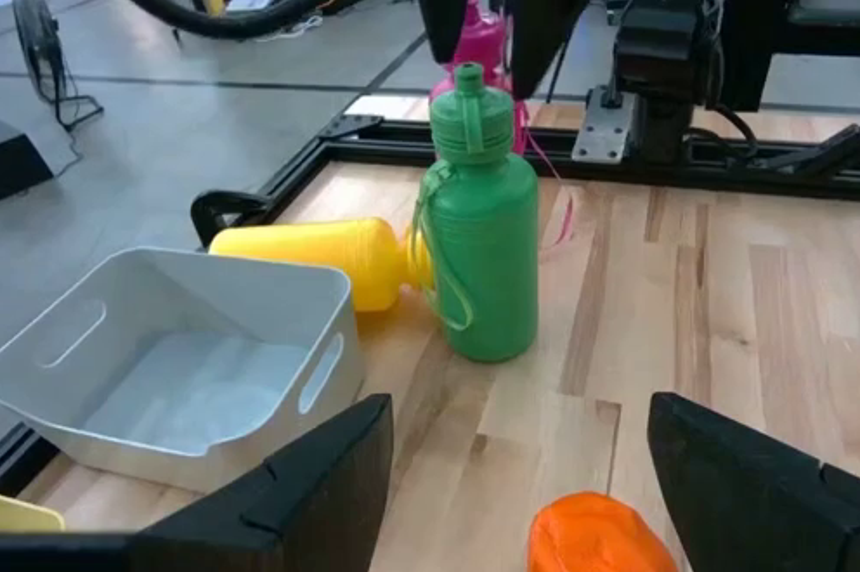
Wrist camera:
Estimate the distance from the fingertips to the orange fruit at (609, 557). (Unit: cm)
16

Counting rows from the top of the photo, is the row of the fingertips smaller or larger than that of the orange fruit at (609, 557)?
smaller

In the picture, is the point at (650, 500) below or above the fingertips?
below

